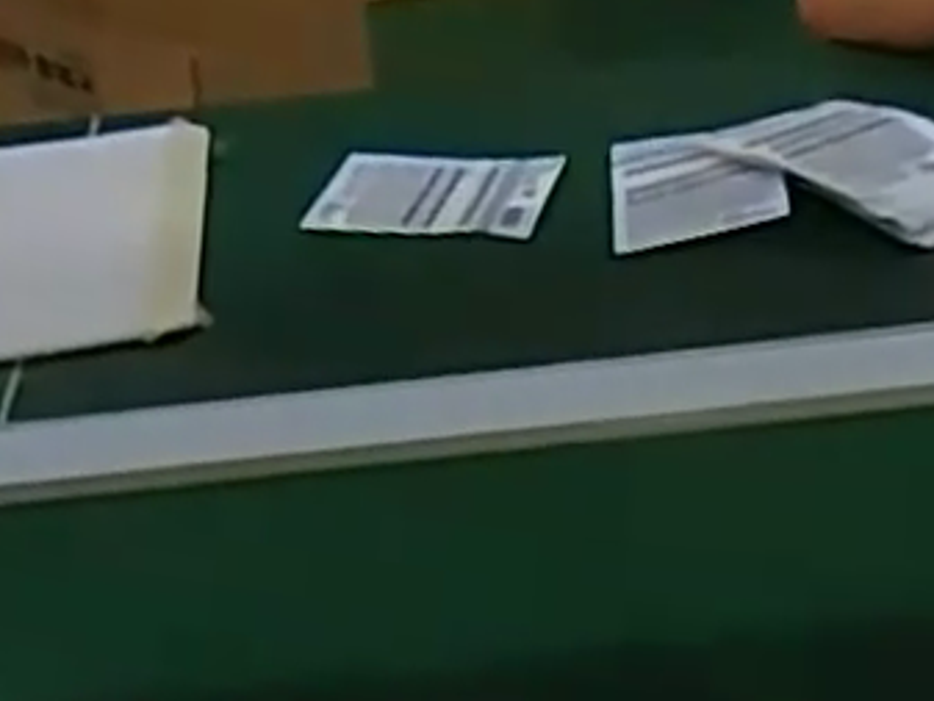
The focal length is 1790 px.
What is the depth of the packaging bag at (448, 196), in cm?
107.3
